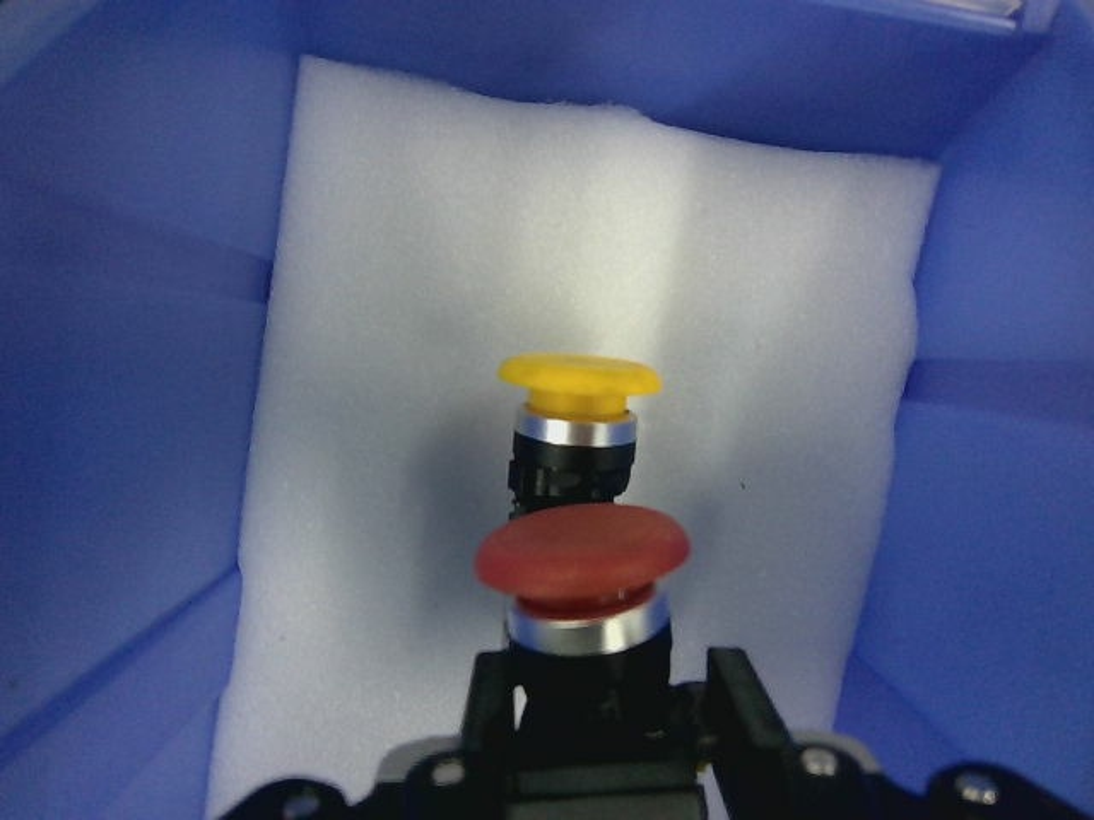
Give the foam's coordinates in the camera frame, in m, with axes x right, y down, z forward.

(-0.022, -0.047, 0.209)

